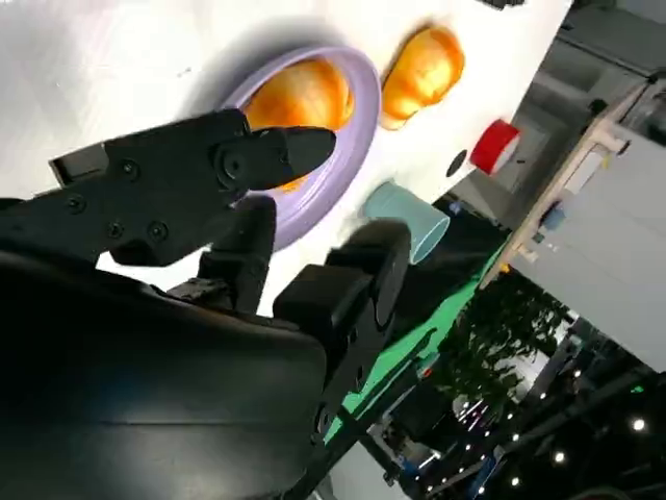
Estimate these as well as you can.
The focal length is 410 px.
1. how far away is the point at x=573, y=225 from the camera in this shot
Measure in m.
2.216 metres
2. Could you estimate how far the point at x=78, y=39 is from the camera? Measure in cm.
18.8 centimetres
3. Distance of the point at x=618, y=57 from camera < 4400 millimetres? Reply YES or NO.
YES
